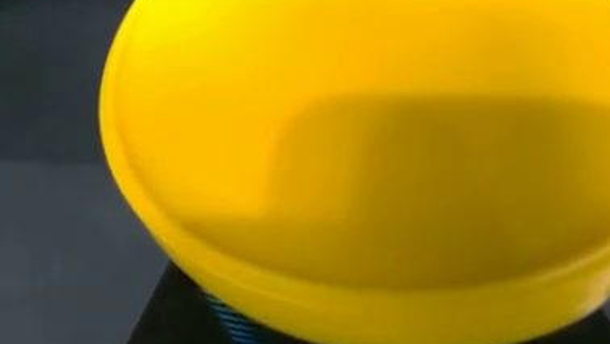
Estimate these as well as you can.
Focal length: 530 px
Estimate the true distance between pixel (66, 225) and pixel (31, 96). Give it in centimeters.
around 11 cm
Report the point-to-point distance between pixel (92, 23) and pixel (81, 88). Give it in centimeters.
around 7 cm
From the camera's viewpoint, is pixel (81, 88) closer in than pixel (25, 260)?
no
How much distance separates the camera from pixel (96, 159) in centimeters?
around 31 cm
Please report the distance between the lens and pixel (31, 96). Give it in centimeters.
around 34 cm
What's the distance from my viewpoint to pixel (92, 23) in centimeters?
around 38 cm
